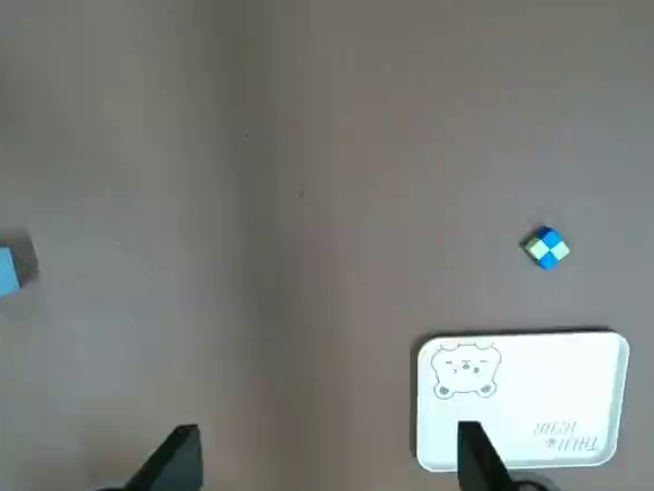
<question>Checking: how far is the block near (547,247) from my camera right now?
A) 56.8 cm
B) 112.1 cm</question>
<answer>A</answer>
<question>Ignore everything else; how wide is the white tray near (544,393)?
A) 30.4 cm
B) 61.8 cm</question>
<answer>A</answer>
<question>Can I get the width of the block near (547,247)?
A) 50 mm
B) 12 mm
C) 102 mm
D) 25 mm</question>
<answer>A</answer>
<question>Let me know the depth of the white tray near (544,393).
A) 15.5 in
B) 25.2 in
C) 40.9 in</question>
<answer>B</answer>
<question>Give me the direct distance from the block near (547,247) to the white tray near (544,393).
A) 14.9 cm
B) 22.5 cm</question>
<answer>B</answer>
